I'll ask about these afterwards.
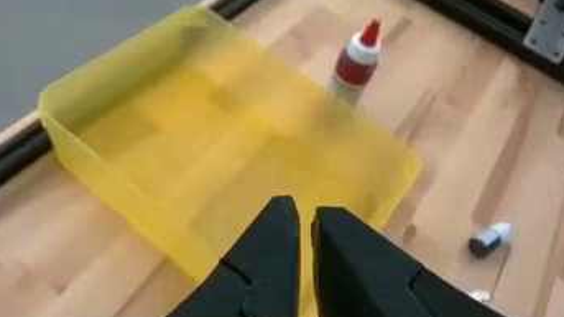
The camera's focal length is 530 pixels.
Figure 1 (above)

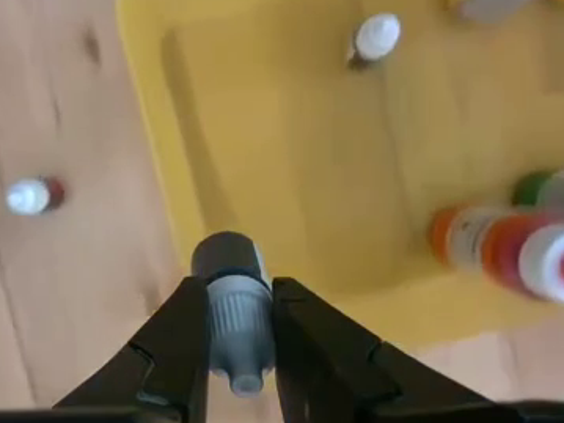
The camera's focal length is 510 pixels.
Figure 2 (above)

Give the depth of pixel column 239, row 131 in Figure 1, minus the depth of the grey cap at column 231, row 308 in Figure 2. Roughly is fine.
395 mm
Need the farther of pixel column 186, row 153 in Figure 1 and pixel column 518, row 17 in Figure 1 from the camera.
Pixel column 518, row 17 in Figure 1
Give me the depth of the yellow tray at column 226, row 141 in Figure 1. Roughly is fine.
Approx. 482 mm
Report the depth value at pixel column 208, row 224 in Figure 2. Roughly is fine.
Approx. 280 mm
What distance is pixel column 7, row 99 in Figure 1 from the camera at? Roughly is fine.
Approx. 1469 mm
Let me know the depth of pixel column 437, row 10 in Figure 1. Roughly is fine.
Approx. 693 mm
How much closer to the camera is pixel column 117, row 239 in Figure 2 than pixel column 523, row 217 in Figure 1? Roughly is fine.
240 mm
